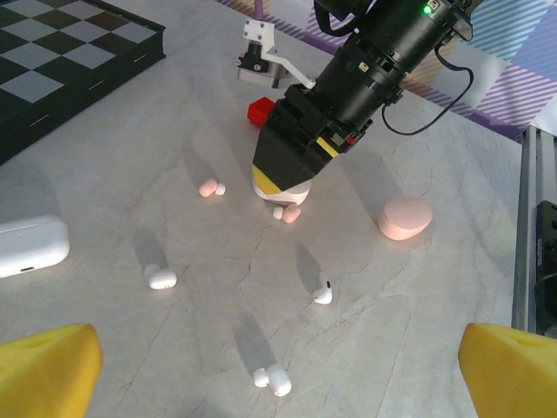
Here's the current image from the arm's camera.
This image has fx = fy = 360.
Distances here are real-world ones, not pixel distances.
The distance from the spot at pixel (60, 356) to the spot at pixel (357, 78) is 25.8 centimetres.
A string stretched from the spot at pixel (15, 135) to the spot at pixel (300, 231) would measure 28.2 centimetres.
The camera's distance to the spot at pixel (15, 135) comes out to 32.6 centimetres.
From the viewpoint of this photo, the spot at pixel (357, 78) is 27.1 centimetres away.
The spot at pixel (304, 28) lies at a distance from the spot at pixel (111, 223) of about 56.8 centimetres.
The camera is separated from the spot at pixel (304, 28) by 69.7 centimetres.
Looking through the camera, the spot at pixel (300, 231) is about 35.3 centimetres away.
